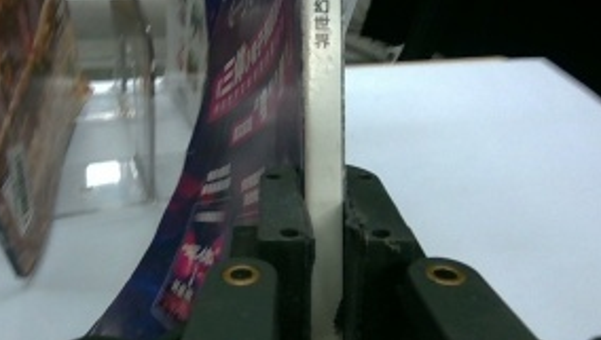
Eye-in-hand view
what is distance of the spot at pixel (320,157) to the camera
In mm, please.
92

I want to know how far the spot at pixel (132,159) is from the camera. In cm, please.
33

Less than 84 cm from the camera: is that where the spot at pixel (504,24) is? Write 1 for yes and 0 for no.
0

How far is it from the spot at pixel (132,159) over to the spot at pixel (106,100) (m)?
0.08

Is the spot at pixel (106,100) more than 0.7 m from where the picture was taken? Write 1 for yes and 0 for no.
0

